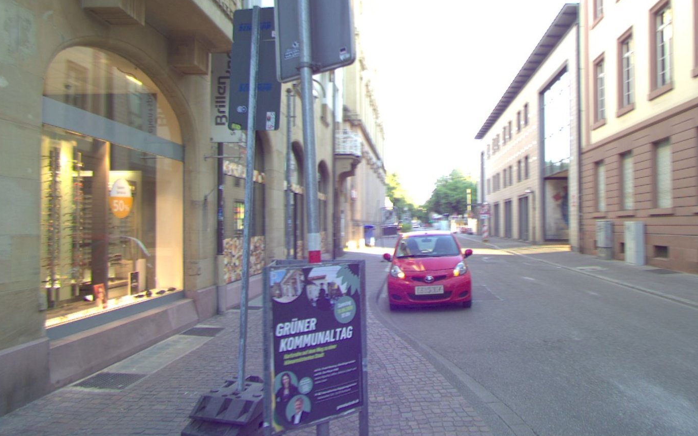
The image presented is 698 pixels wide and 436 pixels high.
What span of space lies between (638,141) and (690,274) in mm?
6092

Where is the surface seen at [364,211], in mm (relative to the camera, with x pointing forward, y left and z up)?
(33169, -1055, 445)

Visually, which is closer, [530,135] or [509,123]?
[530,135]

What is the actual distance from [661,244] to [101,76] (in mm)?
16403

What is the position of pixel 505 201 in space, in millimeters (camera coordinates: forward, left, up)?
(43877, -13900, 1429)

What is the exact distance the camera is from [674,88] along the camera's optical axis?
583 inches

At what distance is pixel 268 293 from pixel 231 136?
3.94 m

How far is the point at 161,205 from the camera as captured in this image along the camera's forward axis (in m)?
7.95

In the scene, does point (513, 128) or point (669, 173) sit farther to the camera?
point (513, 128)

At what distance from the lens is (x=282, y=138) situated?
1265cm

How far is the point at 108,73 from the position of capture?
726cm

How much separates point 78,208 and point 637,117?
17.7m

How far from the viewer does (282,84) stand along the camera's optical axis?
11.4 feet

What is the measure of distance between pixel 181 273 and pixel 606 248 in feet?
56.8

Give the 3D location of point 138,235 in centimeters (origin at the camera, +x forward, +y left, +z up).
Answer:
(835, 334, -26)

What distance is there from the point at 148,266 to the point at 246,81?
523 cm

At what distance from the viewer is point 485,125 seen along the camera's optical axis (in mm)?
53834

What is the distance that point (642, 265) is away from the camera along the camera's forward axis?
52.2 ft

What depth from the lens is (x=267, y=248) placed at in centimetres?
1189

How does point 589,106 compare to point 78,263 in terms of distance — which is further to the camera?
point 589,106

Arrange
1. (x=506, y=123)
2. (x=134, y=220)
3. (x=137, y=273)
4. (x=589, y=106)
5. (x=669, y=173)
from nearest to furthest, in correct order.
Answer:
(x=137, y=273), (x=134, y=220), (x=669, y=173), (x=589, y=106), (x=506, y=123)

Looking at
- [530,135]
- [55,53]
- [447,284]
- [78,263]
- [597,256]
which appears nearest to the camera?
[55,53]

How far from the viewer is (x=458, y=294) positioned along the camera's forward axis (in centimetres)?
899
